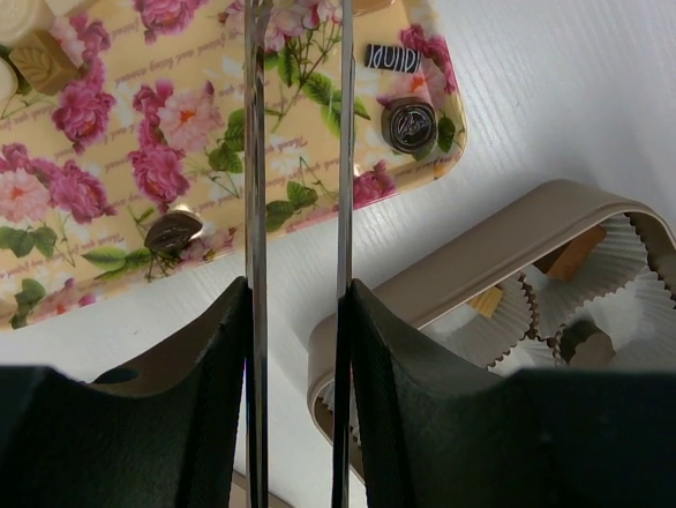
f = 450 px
**Looking from the camera, should the label 'the brown block near (558, 264) is on the right of the tan chocolate near (38, 58)' be rejected?**
No

**If this image were mirrored left-to-right, would the tan chocolate near (38, 58) then be to the left or right of the round brown chocolate near (407, 120)?**
Right

**To tow the floral tray near (54, 185) toward the nearer side edge of the picture, do you pull it right?**
No

**Before grasping, the arm should get the brown block near (558, 264) into the image centre. Should the camera yaw left or right?**
Right

**Suppose someone pokes the floral tray near (54, 185) so it slides left in the picture; does it go away from the centre or toward the centre of the frame?**
Away from the centre

